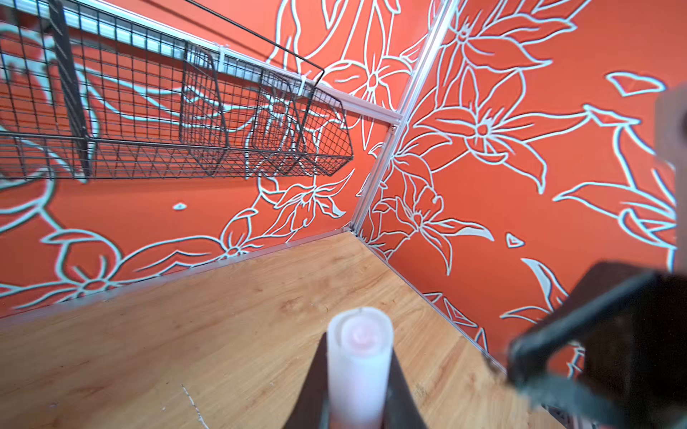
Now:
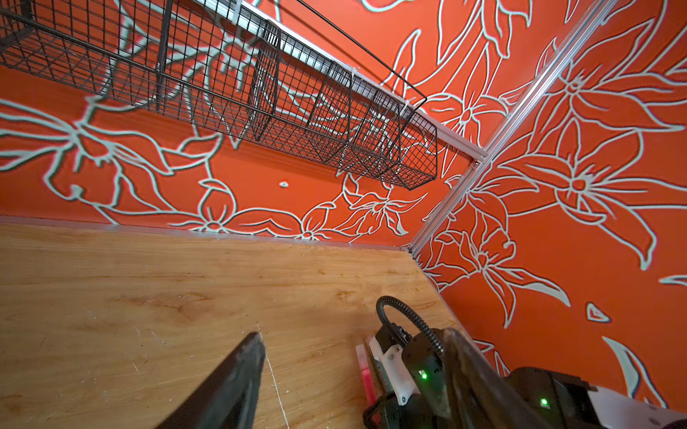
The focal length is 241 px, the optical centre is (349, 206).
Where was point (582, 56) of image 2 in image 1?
[464, 3]
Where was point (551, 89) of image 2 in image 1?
[444, 40]
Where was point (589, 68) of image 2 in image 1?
[472, 15]
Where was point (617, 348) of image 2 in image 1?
[532, 264]
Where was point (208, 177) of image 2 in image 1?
[56, 230]
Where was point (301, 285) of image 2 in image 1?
[235, 315]
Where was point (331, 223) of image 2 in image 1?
[259, 230]
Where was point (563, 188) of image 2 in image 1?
[471, 135]
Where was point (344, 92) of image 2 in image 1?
[219, 78]
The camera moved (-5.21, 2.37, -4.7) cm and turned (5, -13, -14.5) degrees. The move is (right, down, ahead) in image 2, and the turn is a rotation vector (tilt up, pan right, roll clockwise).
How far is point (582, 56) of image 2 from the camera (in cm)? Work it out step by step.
Match in image 1: (464, 3)
Lens distortion: small, but non-square pixels can throw off triangulation
Depth ≈ 62.8 cm
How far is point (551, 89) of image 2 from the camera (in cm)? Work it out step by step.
Match in image 1: (444, 40)
Lens distortion: small, but non-square pixels can throw off triangulation
Depth ≈ 67.2 cm
